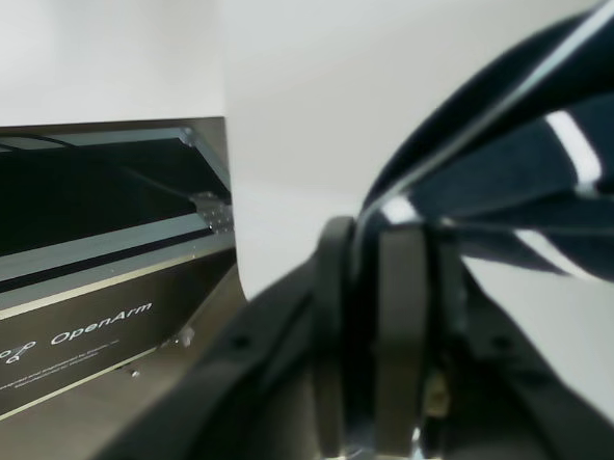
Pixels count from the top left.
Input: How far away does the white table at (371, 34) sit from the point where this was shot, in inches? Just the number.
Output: 10.6
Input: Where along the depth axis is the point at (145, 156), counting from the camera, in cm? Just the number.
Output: 128.4
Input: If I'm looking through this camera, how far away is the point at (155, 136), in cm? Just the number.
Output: 134.5
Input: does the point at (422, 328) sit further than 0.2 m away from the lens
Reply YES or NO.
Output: NO
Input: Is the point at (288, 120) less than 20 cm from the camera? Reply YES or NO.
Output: NO
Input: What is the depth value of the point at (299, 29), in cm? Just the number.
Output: 29.2
